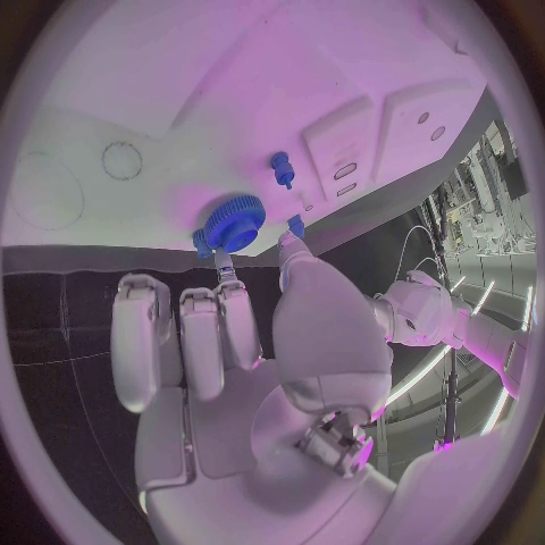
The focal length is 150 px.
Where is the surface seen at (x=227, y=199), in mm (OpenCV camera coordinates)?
(-34, -50, 123)

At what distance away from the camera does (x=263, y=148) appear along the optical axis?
87mm

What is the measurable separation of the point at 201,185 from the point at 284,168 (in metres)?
0.06

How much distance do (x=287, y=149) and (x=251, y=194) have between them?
4.8 centimetres

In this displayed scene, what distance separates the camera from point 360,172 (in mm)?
130

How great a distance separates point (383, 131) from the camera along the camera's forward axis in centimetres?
8.2

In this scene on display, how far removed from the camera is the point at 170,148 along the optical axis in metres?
0.06

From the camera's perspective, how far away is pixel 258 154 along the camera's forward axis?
0.09 m

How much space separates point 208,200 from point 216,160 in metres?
0.04

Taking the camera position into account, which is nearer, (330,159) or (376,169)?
(330,159)

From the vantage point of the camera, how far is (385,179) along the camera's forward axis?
162 mm

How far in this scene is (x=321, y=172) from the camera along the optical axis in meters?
0.12

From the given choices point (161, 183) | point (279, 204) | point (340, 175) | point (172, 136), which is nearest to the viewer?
point (172, 136)

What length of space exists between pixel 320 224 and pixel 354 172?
14.3 centimetres

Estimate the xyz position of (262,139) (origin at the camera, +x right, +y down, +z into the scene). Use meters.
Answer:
(-0.003, -0.065, 0.080)

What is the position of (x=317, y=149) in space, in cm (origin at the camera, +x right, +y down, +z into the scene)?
(3.5, -6.9, 9.1)

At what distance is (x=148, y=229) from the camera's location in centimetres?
11.0

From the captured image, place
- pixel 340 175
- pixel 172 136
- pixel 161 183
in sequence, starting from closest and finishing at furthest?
pixel 172 136 → pixel 161 183 → pixel 340 175

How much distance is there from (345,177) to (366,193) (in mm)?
93

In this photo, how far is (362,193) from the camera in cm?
18.7

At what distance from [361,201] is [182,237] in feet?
0.89

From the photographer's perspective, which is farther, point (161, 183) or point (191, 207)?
point (191, 207)

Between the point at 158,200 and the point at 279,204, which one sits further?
the point at 279,204
